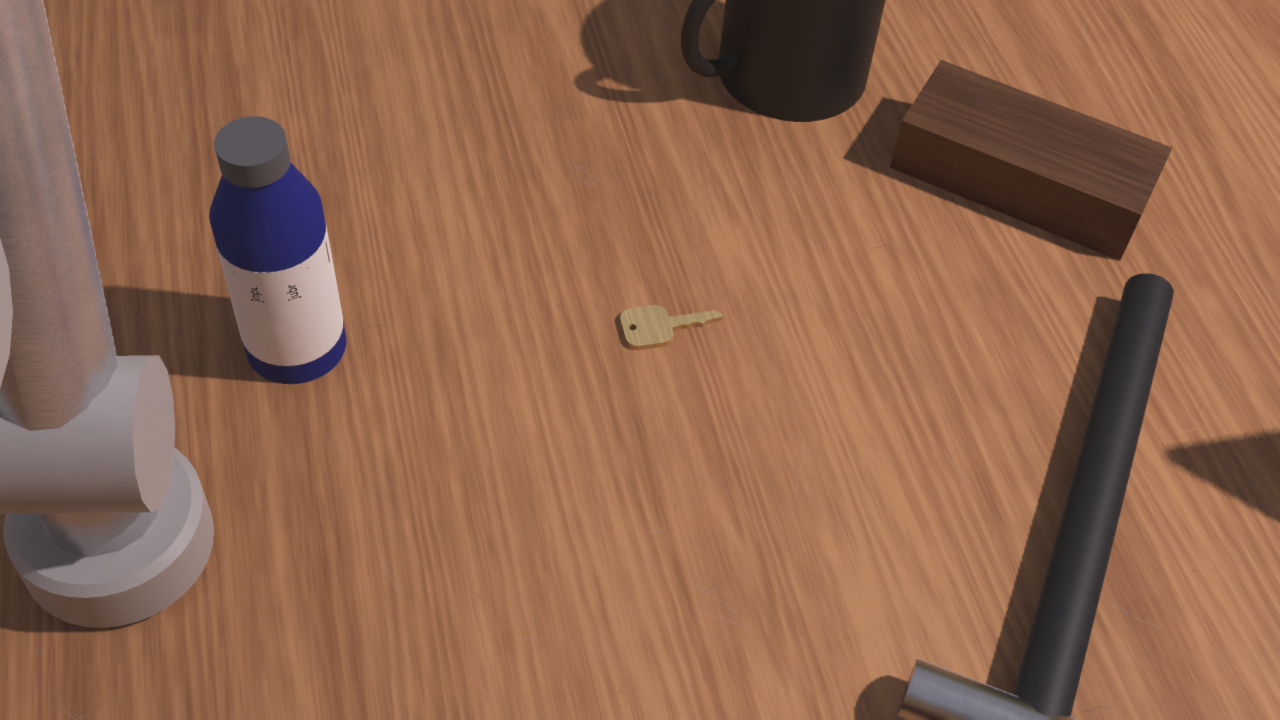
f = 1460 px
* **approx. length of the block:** 13.5 cm
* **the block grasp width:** 6.8 cm
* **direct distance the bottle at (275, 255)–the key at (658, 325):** 20.0 cm
